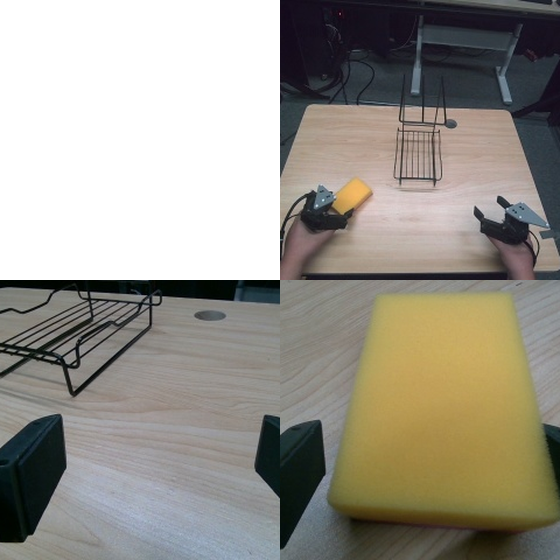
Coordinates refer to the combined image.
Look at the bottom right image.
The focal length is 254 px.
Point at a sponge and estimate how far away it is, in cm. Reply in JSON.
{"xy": [440, 414], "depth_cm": 8.3}
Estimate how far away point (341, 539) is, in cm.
10.1
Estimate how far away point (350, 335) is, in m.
0.16
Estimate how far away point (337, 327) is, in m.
0.17
